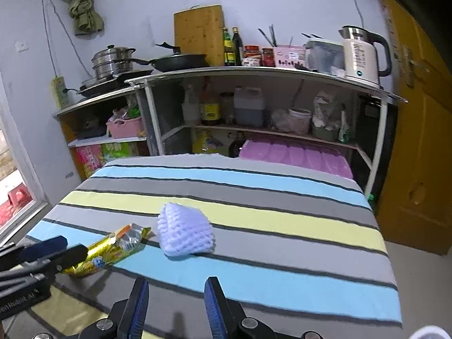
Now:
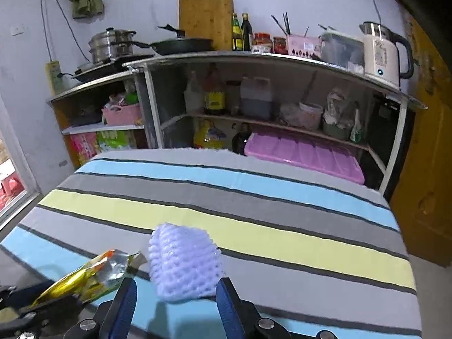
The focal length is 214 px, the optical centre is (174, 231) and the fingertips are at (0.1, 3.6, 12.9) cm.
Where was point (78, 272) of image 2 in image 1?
[101, 241]
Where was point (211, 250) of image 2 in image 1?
[205, 223]
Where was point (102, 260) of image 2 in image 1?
[121, 233]
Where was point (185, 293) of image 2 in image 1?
[185, 248]
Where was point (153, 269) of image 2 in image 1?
[161, 236]
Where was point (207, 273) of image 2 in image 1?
[201, 235]
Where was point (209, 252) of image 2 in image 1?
[203, 224]
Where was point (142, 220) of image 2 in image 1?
[150, 208]
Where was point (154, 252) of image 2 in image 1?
[162, 224]
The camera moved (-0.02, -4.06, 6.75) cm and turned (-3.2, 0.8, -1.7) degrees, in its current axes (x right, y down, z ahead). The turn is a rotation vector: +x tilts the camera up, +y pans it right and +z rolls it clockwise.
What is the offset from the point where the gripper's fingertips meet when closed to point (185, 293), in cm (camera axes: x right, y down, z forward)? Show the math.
In image 1: (185, 248)
Lens distortion: small
With the camera's turn undone = (185, 248) rotated by (3.2, -0.8, 1.7) degrees = (182, 236)
Parallax in y = 236 - 293 = -57 px
Pixels from centre = 236 - 231 = 5 px
Depth = (focal length × move down - pixels from centre × move ahead) / parallax = (214 × (-4.06) - 5 × 6.75) / (-57) = (-868.84 - 33.75) / (-57) = -902.59 / (-57) = 15.8 cm
Right of the camera ≈ 0.8 cm
Down from the camera ≈ 4.8 cm
Offset = (right, down, depth) - fingertips = (0.8, 4.8, 15.8) - (0.1, 3.6, 12.9) = (0.7, 1.2, 2.9) cm
Would closing now pinch that exact spot? no
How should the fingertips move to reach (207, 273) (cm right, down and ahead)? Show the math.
In image 1: (201, 235)
Lens distortion: small
With the camera's turn undone = (201, 235) rotated by (3.2, -0.8, 1.7) degrees = (198, 224)
Parallax in y = 224 - 273 = -49 px
Pixels from centre = 224 - 231 = -7 px
Depth = (focal length × move down - pixels from centre × move ahead) / parallax = (214 × (-4.06) - (-7) × 6.75) / (-49) = (-868.84 - (-47.25)) / (-49) = -821.59 / (-49) = 16.8 cm
Right of the camera = (x - centre x) × depth / focal length = (207 - 174) × 16.8 / 214 = 2.6 cm
Down from the camera = (y - centre y) × depth / focal length = (273 - 231) × 16.8 / 214 = 3.3 cm
Offset = (right, down, depth) - fingertips = (2.6, 3.3, 16.8) - (0.1, 3.6, 12.9) = (2.5, -0.3, 3.9) cm
Would closing now pinch that exact spot? no
